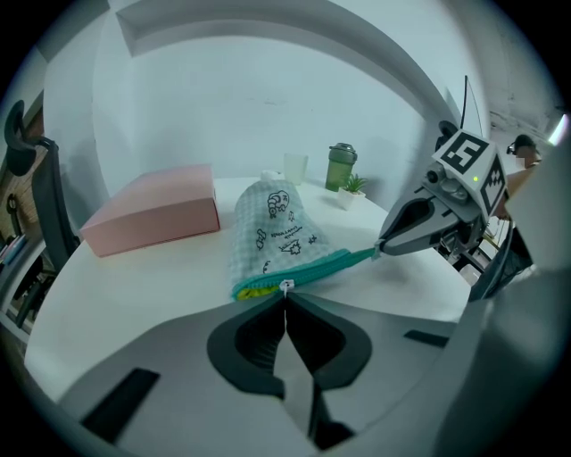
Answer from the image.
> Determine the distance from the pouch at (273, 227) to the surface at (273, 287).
80 millimeters
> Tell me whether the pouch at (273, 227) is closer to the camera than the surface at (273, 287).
No
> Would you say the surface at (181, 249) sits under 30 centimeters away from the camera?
Yes
